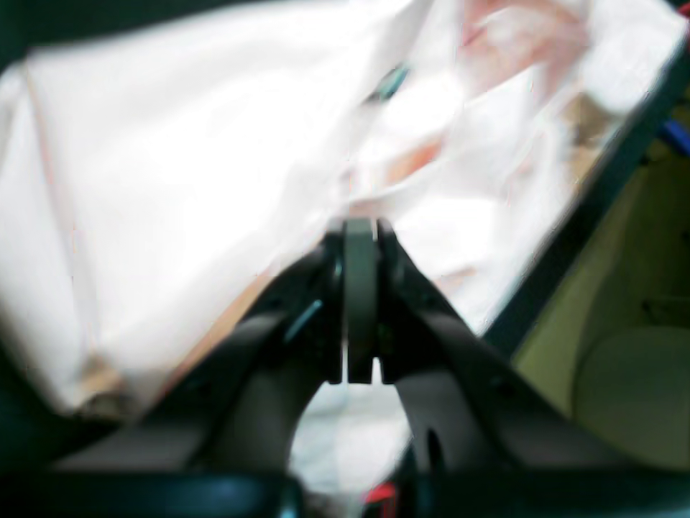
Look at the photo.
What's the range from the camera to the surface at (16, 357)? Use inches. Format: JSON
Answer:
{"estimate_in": 5.1}
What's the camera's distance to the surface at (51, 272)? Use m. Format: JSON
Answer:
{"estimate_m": 0.131}
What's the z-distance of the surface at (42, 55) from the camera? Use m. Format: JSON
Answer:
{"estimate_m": 0.128}
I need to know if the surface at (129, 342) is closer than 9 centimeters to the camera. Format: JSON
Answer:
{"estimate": false}
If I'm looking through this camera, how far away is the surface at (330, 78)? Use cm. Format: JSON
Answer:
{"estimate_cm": 16.6}
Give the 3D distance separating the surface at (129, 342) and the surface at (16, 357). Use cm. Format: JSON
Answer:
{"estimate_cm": 3.2}
